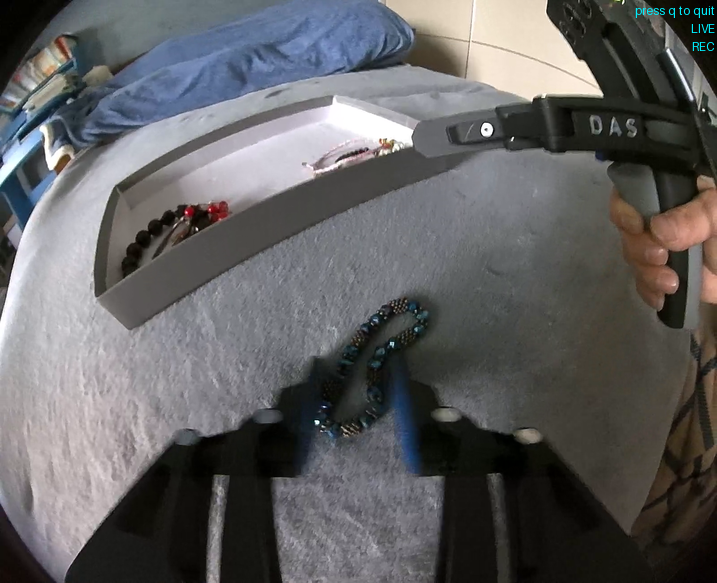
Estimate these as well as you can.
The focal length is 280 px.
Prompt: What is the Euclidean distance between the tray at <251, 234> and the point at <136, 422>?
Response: Around 12.8 centimetres.

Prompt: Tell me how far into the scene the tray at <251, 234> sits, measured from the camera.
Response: Around 15.1 centimetres.

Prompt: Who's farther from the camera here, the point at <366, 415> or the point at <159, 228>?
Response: The point at <159, 228>.

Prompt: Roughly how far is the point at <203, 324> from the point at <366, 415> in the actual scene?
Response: Around 9.9 centimetres.

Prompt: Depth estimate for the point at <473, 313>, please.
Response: Around 13.7 centimetres.

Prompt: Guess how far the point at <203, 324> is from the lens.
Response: Around 13.6 centimetres.

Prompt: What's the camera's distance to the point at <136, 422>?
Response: Around 9.8 centimetres.

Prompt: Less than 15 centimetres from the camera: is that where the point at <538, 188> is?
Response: No.

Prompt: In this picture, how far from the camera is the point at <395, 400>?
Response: Around 9.2 centimetres.

